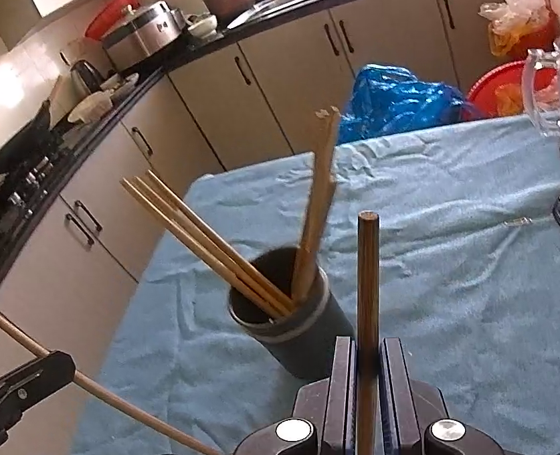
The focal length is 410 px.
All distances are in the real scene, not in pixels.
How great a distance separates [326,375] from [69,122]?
163.3cm

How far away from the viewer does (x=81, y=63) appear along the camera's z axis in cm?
165.9

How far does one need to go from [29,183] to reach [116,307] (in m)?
0.490

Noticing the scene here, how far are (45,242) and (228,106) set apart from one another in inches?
36.77

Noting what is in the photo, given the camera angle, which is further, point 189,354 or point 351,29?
point 351,29

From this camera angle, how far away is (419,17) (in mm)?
1200

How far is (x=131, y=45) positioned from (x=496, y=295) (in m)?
1.635

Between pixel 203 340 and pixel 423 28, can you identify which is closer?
pixel 203 340

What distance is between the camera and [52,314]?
3.331ft

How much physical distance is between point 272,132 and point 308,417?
65.99 inches

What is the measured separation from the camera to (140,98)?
1459mm

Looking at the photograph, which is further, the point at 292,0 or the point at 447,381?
the point at 292,0

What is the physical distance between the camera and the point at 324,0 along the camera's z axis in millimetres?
1252

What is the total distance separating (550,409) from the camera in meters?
0.237

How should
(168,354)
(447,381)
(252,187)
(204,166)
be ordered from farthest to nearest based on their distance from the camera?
1. (204,166)
2. (252,187)
3. (168,354)
4. (447,381)

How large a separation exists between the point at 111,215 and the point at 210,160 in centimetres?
65.5

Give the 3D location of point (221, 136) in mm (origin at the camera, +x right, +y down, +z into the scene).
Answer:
(-266, -398, 1785)

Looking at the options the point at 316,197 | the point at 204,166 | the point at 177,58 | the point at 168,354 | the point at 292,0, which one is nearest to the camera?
the point at 316,197

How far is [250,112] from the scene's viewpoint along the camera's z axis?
165.5cm

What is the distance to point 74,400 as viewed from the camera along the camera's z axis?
3.294 ft

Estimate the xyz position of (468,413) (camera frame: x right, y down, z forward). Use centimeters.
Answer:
(14.1, 14.5, 27.0)

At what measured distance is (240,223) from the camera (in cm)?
58.4

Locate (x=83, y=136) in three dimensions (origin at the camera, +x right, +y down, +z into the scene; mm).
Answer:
(-710, -319, 1318)
